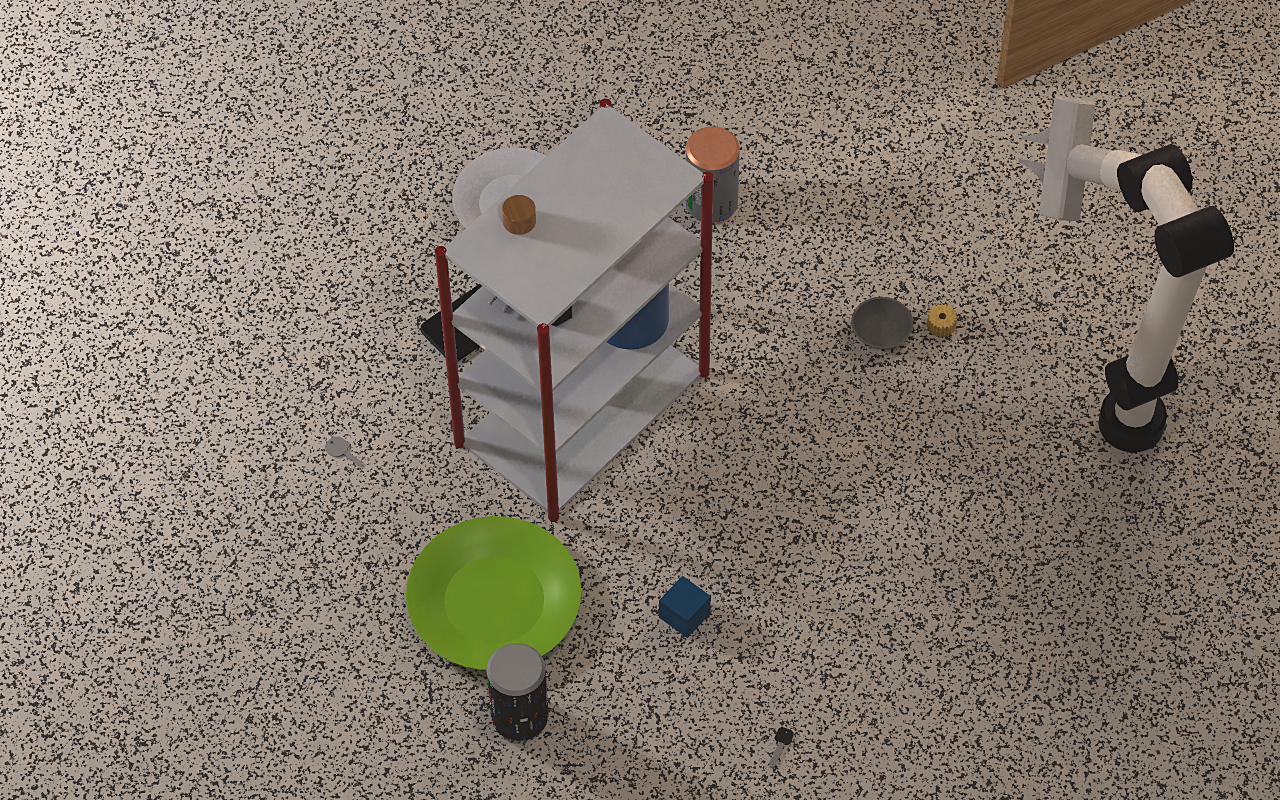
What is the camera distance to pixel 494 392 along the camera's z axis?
157.35 inches

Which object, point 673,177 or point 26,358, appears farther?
point 26,358

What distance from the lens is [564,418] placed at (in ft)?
13.049

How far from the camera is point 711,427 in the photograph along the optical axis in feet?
13.568

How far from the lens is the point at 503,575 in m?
4.025

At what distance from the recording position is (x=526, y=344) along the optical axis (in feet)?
12.702

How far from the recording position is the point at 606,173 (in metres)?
3.832

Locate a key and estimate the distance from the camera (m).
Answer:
[781,741], 3.909 m

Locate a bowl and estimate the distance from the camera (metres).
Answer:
(882, 322), 4.209 metres

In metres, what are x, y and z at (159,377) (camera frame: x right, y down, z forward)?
(-0.587, -0.027, 4.179)

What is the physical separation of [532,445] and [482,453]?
6.1cm

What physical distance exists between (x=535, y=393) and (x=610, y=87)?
57.8cm

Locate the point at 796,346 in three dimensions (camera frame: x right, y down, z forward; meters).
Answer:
(0.192, -0.066, 4.197)

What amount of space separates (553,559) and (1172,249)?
32.42 inches

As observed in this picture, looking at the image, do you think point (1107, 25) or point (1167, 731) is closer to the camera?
point (1167, 731)

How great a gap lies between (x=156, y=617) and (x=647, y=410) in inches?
25.13

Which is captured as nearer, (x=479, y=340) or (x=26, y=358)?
(x=479, y=340)

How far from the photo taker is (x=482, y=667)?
3.939 meters

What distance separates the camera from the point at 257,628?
3.994 metres
